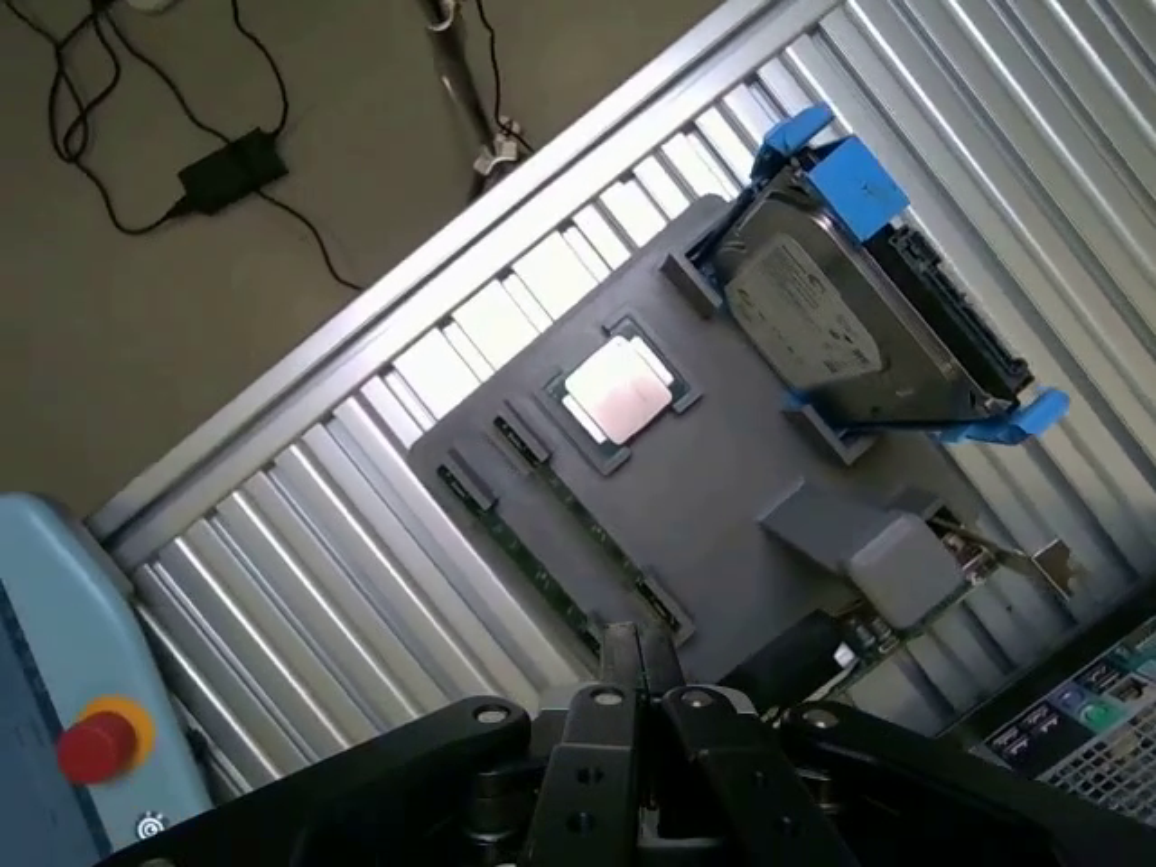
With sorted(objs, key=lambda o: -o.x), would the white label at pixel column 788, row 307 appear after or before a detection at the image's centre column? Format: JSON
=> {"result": "before"}
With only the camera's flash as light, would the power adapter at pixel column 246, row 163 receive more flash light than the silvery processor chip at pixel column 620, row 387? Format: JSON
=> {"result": "no"}
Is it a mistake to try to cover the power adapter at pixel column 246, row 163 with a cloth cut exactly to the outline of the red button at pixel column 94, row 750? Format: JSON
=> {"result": "yes"}
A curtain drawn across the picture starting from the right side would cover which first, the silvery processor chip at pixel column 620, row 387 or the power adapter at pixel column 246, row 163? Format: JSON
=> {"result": "the silvery processor chip"}
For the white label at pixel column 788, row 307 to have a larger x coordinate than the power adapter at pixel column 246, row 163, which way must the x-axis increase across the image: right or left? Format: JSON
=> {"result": "right"}
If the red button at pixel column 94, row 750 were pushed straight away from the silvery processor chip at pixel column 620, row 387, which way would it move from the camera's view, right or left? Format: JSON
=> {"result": "left"}
